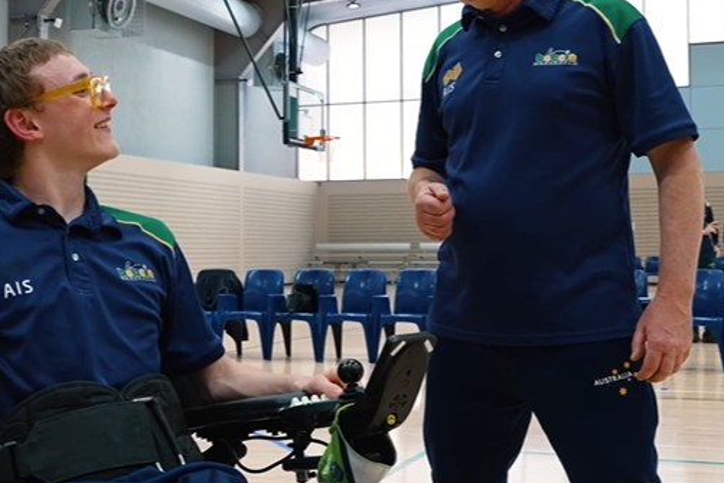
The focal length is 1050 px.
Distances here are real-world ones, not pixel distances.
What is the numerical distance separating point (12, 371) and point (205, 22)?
1858 cm

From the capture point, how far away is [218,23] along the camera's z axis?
1996cm

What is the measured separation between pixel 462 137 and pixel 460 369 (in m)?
0.45

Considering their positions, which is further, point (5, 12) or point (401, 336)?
point (5, 12)

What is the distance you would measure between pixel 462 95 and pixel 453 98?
32mm

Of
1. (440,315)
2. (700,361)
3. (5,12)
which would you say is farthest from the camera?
(5,12)

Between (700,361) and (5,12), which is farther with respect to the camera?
(5,12)

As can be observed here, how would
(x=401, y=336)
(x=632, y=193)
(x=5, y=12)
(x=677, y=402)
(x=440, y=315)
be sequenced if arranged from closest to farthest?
(x=401, y=336) → (x=440, y=315) → (x=677, y=402) → (x=5, y=12) → (x=632, y=193)

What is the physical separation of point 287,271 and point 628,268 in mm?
21702

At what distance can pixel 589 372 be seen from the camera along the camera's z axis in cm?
192

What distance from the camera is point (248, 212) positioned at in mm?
21843

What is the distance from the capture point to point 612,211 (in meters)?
1.97

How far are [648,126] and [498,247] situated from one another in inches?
13.6

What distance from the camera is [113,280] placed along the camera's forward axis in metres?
1.90

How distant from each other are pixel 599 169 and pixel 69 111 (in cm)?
100

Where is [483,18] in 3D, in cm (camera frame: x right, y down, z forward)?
(24, -44, 208)

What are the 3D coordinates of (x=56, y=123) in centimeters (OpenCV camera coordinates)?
(-58, -22, 196)

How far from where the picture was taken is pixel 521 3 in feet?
6.60

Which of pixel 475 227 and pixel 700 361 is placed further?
pixel 700 361

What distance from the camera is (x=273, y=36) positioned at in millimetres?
21131

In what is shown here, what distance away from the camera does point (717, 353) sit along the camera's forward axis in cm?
990

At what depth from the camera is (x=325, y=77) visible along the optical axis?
2420 centimetres

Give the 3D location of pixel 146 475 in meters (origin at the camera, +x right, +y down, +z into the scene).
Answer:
(-0.35, 0.38, 1.72)
